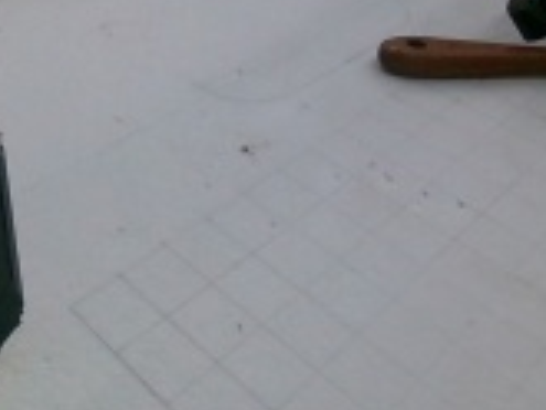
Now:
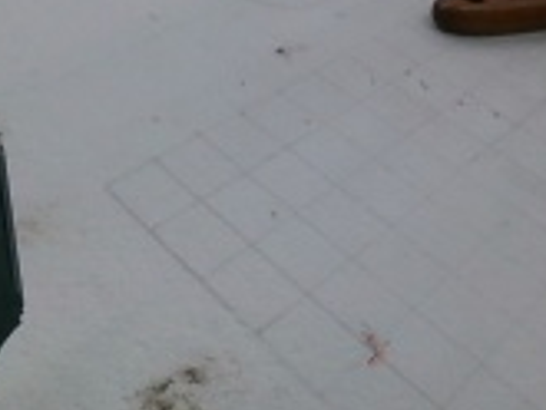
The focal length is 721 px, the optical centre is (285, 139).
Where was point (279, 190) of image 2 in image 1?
[245, 300]
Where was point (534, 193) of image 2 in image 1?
[500, 287]
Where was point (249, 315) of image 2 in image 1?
out of view
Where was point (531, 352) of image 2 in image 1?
out of view
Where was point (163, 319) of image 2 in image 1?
out of view
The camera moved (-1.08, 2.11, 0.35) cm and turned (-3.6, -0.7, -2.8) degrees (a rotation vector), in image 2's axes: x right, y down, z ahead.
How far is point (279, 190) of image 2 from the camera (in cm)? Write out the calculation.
Match in image 1: (245, 300)
Lens distortion: small
With the camera's turn undone = (245, 300) rotated by (3.6, 0.7, 2.8) degrees = (248, 251)
Shift in y = 251 − 190 = 61 px
Pixels from centre = 251 − 139 = 112 px
Depth = (focal length × move down − pixels from centre × move ahead) ÷ shift = (721 × 2.11 − 112 × 0.35) ÷ 61 = (1521.31 − 39.2) ÷ 61 = 1482.11 ÷ 61 = 24.3 cm
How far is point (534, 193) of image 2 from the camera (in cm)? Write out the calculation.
Match in image 1: (500, 287)
Lens distortion: small
With the camera's turn undone = (500, 287) rotated by (3.6, 0.7, 2.8) degrees = (501, 251)
Shift in y = 251 − 193 = 58 px
Pixels from centre = 251 − 139 = 112 px
Depth = (focal length × move down − pixels from centre × move ahead) ÷ shift = (721 × 2.11 − 112 × 0.35) ÷ 58 = (1521.31 − 39.2) ÷ 58 = 1482.11 ÷ 58 = 25.6 cm
